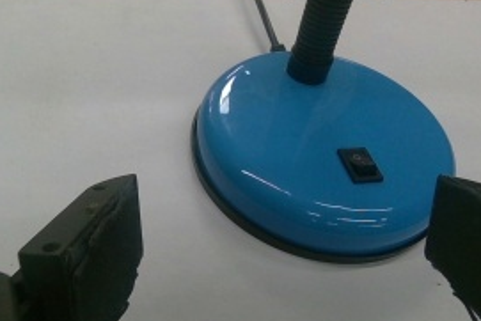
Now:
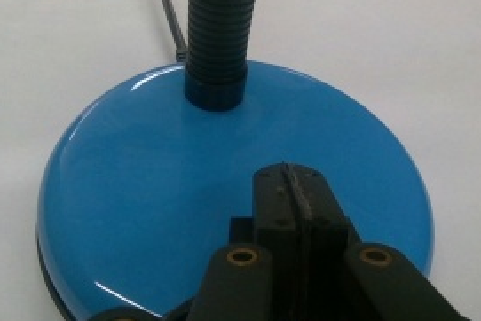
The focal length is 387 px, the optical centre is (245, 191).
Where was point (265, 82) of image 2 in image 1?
[340, 69]
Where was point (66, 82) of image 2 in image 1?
[191, 61]
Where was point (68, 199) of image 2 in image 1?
[221, 126]
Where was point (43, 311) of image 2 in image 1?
[197, 196]
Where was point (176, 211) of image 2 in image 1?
[289, 139]
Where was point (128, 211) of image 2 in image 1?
[260, 136]
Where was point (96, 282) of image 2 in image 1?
[244, 171]
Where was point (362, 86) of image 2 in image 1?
[406, 83]
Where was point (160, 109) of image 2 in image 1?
[272, 79]
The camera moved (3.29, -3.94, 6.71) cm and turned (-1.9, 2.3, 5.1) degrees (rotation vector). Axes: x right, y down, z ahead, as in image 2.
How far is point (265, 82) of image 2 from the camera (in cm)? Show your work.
Match in image 1: (340, 69)
Lens distortion: small
With the camera's turn undone = (340, 69) rotated by (1.9, -2.3, -5.1) degrees = (313, 49)
Parallax in x = 313 − 265 = 48 px
Pixels from centre = 313 − 245 = 68 px
Depth = (focal length × move right − pixels from centre × move ahead) ÷ parallax = (387 × 3.29 − 68 × 6.71) ÷ 48 = (1273.23 − 456.28) ÷ 48 = 816.95 ÷ 48 = 17.0 cm
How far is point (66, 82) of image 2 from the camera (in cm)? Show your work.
Match in image 1: (191, 61)
Lens distortion: small
With the camera's turn undone = (191, 61) rotated by (1.9, -2.3, -5.1) degrees = (162, 52)
Parallax in x = 162 − 66 = 96 px
Pixels from centre = 162 − 245 = -83 px
Depth = (focal length × move right − pixels from centre × move ahead) ÷ parallax = (387 × 3.29 − (-83) × 6.71) ÷ 96 = (1273.23 − (-556.93)) ÷ 96 = 1830.16 ÷ 96 = 19.1 cm
